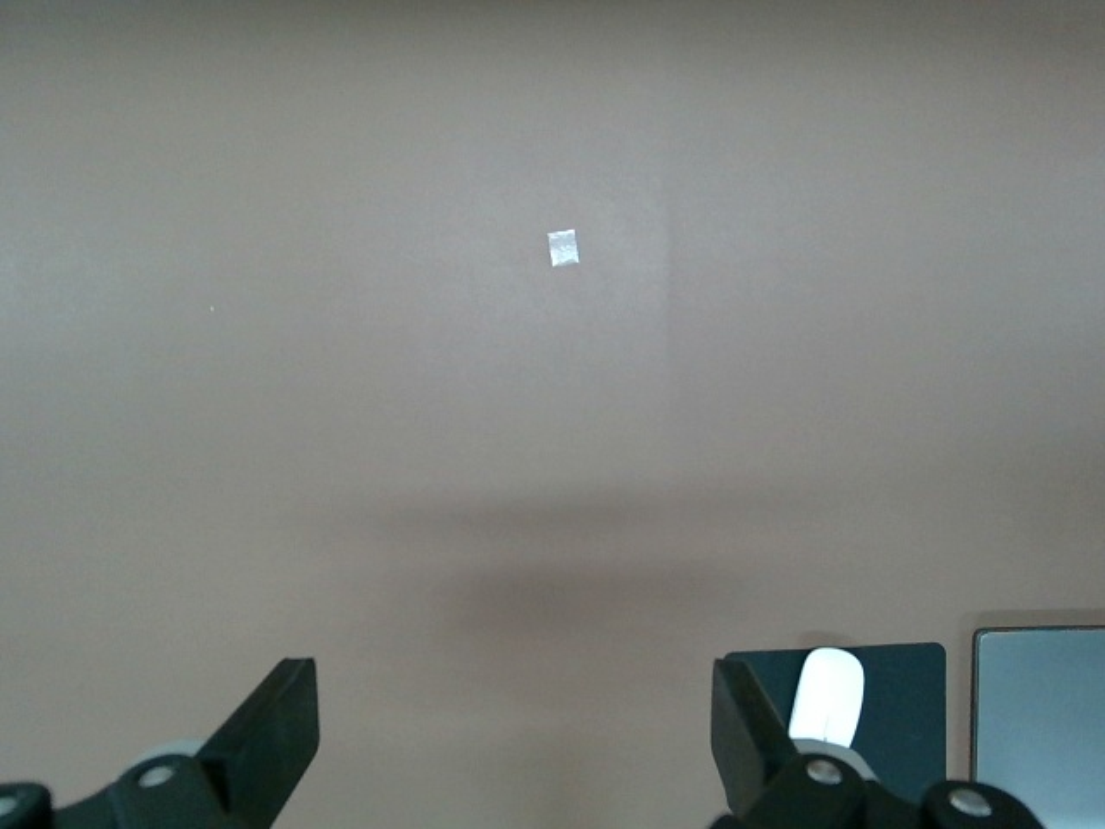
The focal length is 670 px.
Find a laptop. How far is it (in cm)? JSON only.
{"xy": [1040, 717], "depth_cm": 61.3}
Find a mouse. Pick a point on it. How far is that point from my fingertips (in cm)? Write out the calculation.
Where the fingertips would meet: at (515, 675), depth ~ 16.4 cm
Mouse: at (829, 695), depth ~ 60.9 cm
Forward = object depth - fingertip depth = 60.9 - 16.4 = 44.5 cm
Right of the fingertips ~ 25.9 cm
Down from the fingertips ~ 18.8 cm
Straight-line distance = sqrt(forward**2 + right**2 + down**2) = sqrt(44.5**2 + 25.9**2 + 18.8**2) = 54.8 cm
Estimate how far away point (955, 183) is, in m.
0.57
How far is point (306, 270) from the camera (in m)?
0.60
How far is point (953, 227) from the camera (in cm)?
57.7
